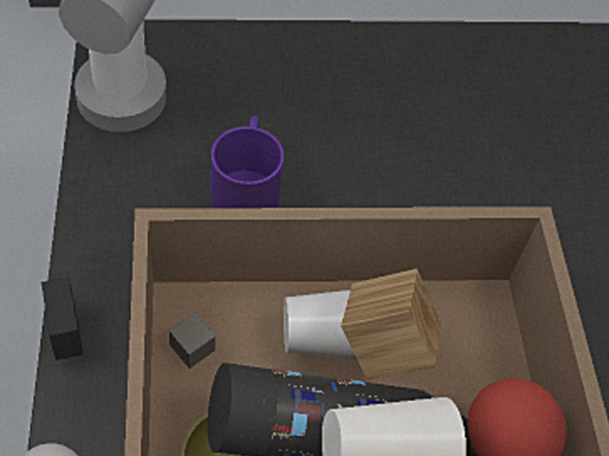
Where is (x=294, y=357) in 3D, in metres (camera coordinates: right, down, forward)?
(-0.011, 0.129, 0.968)

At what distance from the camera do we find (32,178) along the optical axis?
1951mm

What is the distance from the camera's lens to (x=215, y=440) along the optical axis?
2.708ft

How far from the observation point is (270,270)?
995 millimetres

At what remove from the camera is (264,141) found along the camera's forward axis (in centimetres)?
103.9

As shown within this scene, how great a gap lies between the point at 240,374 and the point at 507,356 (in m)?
0.31

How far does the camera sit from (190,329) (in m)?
0.94

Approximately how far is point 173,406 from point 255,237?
18.2 centimetres

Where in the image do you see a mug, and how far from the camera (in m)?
(247, 163), 1.079 m

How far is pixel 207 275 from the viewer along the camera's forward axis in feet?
3.27

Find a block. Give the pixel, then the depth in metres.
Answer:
(192, 341), 0.931 metres

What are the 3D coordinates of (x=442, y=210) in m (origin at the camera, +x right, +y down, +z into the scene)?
(0.131, -0.017, 0.939)

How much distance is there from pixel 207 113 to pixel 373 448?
1.678ft

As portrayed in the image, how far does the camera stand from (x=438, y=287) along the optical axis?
40.50 inches

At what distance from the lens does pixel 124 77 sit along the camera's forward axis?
3.489ft
